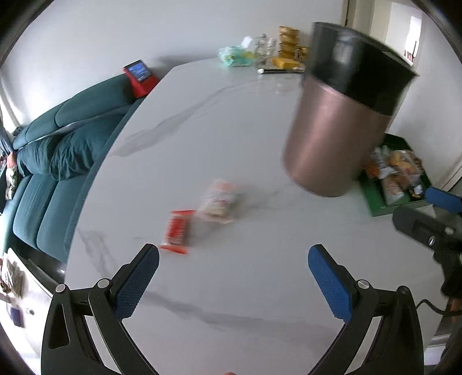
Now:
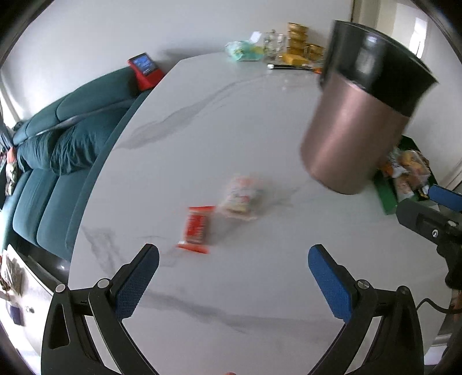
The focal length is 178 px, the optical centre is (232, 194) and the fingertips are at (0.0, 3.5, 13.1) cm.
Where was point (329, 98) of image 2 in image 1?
[306, 101]
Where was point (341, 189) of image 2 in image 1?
[323, 192]
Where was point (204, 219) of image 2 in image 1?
[185, 222]
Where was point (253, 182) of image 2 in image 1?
[232, 187]
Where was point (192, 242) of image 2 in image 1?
[173, 243]
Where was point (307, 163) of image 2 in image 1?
[289, 167]
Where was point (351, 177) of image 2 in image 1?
[334, 179]
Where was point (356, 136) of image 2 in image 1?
[335, 137]
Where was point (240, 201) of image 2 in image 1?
[219, 205]
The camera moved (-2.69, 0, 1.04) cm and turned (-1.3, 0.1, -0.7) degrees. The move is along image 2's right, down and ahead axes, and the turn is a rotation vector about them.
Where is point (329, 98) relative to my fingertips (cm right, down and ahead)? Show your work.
Match in image 1: (306, 101)
Lens distortion: too large to triangulate
Estimated depth ~ 17.3 cm
Right of the camera ~ 12.0 cm
Down from the camera ~ -11.9 cm
Offset = (right, down, depth) - fingertips = (12.0, -11.9, 17.3) - (0.0, 3.5, 13.1) = (12.0, -15.4, 4.2) cm
Between the fingers? no
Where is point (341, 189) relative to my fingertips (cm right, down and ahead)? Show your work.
Match in image 1: (323, 192)
Lens distortion: too large to triangulate
Estimated depth ~ 23.6 cm
Right of the camera ~ 16.8 cm
Down from the camera ~ -0.7 cm
Offset = (right, down, depth) - fingertips = (16.8, -0.7, 23.6) - (0.0, 3.5, 13.1) = (16.8, -4.2, 10.5) cm
Between the fingers? no
